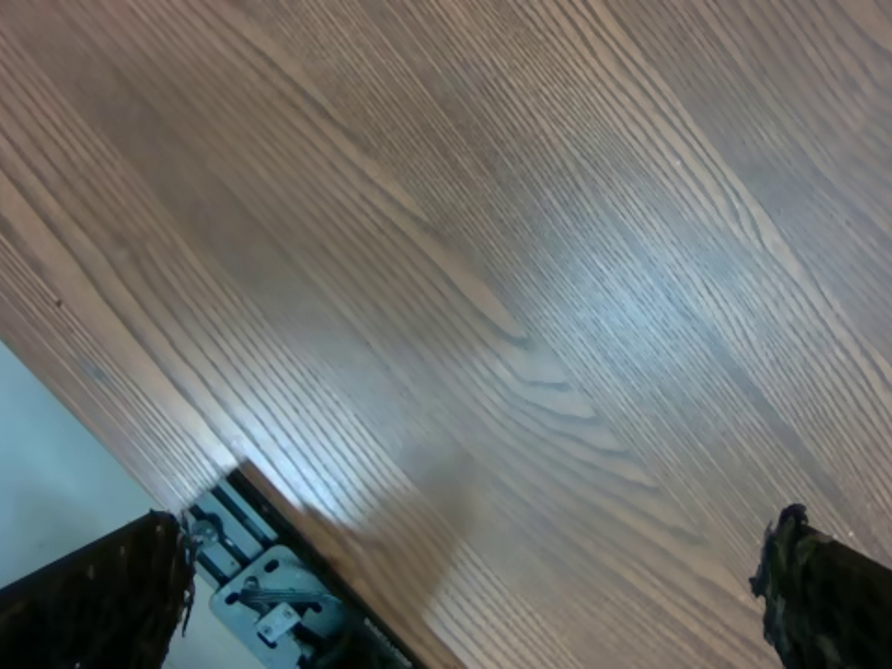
range to the metal bracket @ (275, 599) from gripper tips (inches): 13.8
